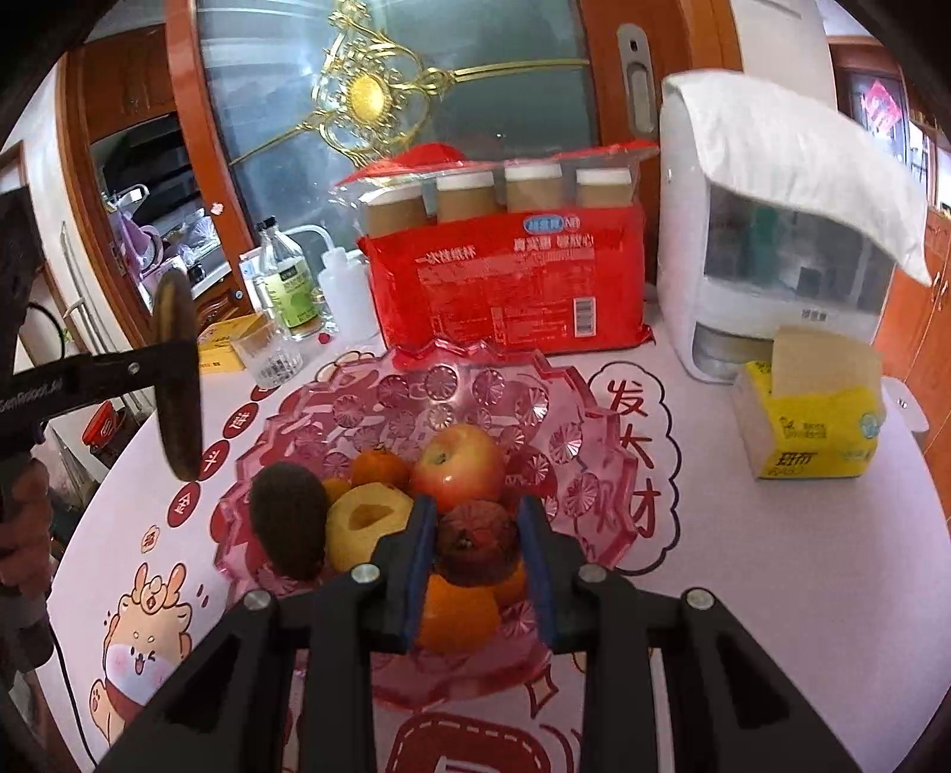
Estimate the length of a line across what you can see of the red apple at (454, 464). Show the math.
Real span ≈ 6.0 cm
Endpoints: (425, 446), (502, 494)
Span in the image = √((502 - 425)² + (494 - 446)²) = 91 px
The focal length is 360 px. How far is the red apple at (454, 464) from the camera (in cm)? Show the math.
Depth = focal length × real span / span in the image = 360 × 6.0 / 91 = 23.7 cm
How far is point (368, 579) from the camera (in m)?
0.075
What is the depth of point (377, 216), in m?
0.296
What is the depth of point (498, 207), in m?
0.295
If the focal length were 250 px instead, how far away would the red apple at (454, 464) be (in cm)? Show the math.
Depth = focal length × real span / span in the image = 250 × 6.0 / 91 = 16.5 cm
